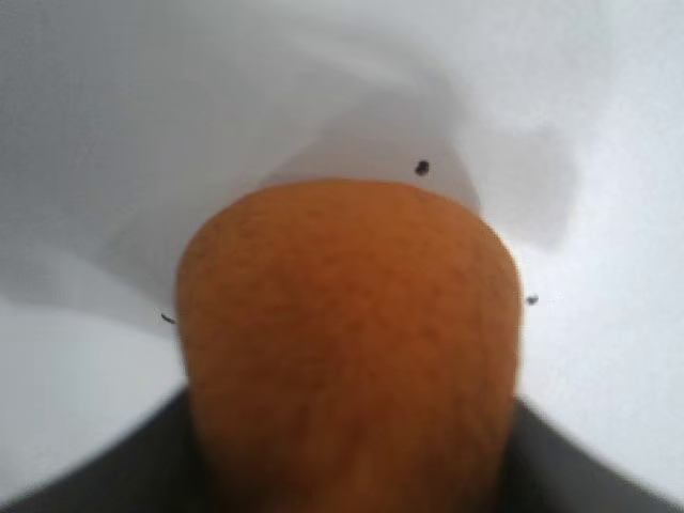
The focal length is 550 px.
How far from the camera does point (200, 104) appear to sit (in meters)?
0.12

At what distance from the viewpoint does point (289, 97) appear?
0.12 m

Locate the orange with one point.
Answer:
(353, 331)

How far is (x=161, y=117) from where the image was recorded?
0.398ft

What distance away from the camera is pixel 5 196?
130 mm

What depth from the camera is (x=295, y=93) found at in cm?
11.8
